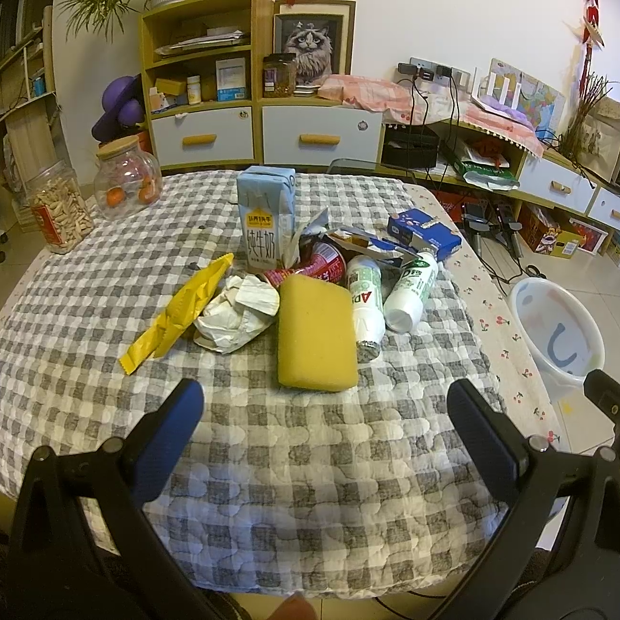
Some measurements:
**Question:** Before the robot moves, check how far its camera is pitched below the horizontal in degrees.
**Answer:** 48

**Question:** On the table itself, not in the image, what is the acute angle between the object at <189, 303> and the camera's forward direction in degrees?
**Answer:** 37

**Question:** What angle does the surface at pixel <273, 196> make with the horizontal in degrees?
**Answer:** 84

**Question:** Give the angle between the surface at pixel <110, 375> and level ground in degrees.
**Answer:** 0

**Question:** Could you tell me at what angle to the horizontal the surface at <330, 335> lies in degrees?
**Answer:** 33

